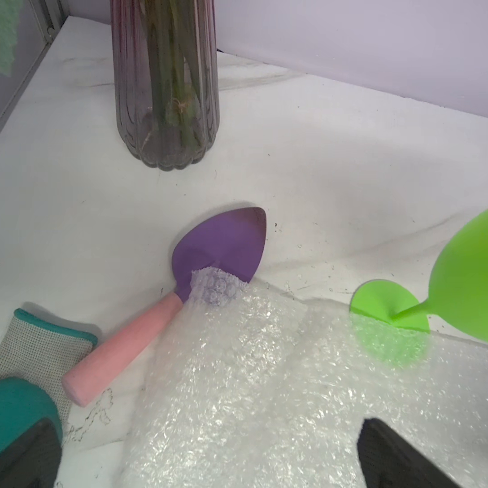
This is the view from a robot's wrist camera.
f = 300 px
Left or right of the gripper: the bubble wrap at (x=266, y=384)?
Going by the photo, right.

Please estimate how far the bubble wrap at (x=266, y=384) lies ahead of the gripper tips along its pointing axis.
0.119 meters from the fingertips.

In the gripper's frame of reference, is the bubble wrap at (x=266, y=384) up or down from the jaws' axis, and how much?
Shift 0.106 meters down.

